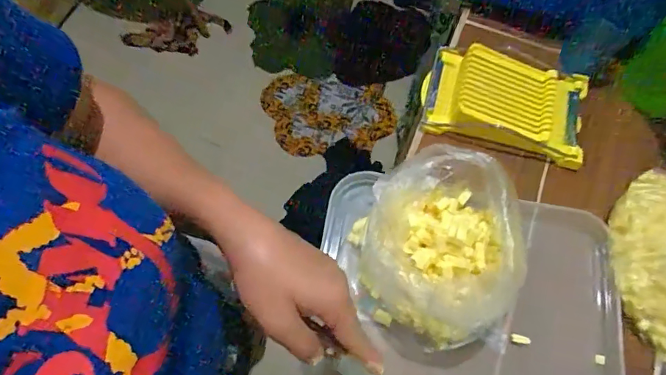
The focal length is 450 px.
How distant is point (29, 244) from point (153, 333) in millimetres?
91

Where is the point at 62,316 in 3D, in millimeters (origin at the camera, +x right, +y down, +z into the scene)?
(-132, 63, 222)

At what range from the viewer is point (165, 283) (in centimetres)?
28.6

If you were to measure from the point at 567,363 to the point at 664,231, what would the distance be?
16.4 cm

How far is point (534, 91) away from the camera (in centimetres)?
58.5

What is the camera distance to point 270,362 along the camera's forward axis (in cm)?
121.4

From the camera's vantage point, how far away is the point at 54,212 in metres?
0.228

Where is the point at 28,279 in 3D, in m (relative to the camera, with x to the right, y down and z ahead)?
(-0.141, 0.042, 0.210)

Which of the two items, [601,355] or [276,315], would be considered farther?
[601,355]

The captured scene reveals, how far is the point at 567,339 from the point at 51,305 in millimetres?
476

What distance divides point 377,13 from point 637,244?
0.423 metres

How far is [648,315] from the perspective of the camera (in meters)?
0.452

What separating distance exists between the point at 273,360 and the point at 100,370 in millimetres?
1044

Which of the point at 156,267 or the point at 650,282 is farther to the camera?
the point at 650,282

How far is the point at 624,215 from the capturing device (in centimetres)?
48.1

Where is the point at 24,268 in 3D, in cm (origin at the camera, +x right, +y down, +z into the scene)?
(-14.1, 3.7, 20.9)

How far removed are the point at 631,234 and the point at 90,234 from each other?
1.617 ft

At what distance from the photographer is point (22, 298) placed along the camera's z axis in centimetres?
20.8

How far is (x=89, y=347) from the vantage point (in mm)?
231

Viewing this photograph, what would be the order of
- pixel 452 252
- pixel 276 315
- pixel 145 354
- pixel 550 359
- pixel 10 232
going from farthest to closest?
pixel 550 359, pixel 452 252, pixel 276 315, pixel 145 354, pixel 10 232

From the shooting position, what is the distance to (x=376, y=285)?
1.525 feet

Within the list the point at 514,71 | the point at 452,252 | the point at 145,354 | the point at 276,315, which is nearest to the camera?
the point at 145,354

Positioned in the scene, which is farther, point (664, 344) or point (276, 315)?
point (664, 344)
